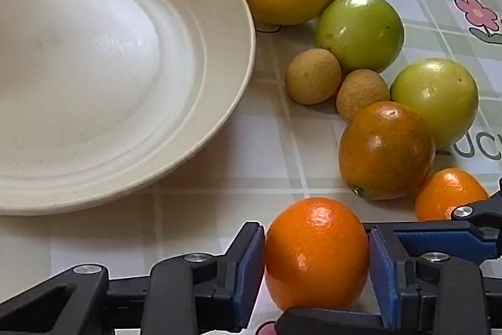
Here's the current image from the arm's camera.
Which side of the beige plate located at (106, 52) do I nudge, right or left, so it ends up farther from the middle of the image? -> right
Which side of the small orange fruit located at (385, 146) do I nudge, left or right, so it ends up farther from the middle of the image? -> left
